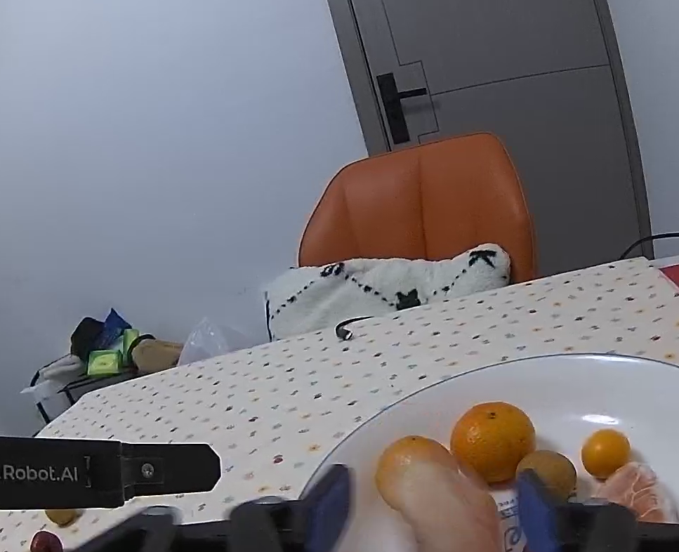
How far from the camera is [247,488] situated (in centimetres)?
31.0

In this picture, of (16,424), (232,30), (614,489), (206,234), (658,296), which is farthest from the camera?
(16,424)

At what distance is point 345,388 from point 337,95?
1417mm

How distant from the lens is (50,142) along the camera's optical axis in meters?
1.855

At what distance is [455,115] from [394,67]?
25.2 cm

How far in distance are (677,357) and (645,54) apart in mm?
1353

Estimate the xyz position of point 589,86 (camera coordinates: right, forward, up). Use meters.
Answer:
(0.773, 1.491, 0.646)

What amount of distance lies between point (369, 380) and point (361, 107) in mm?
1383

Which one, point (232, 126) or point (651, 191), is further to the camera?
point (232, 126)

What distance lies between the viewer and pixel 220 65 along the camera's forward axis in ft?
5.529

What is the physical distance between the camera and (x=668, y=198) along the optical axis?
1.340 meters

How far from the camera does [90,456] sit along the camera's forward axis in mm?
135

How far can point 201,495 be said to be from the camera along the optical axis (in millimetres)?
319

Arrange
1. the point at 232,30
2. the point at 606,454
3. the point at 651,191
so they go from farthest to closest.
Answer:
the point at 232,30 > the point at 651,191 > the point at 606,454

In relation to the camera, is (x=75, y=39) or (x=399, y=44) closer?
(x=399, y=44)

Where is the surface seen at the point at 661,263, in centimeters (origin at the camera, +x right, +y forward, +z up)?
(32.1, 45.8, 2.2)

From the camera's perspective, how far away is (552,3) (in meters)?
1.442

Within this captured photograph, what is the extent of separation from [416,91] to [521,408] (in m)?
1.499

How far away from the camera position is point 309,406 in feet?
1.298

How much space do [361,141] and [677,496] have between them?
1600 mm

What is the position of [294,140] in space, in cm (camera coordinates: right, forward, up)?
(-15.8, 171.3, 45.0)

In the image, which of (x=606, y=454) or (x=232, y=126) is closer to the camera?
(x=606, y=454)

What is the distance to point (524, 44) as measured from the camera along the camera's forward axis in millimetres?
1497
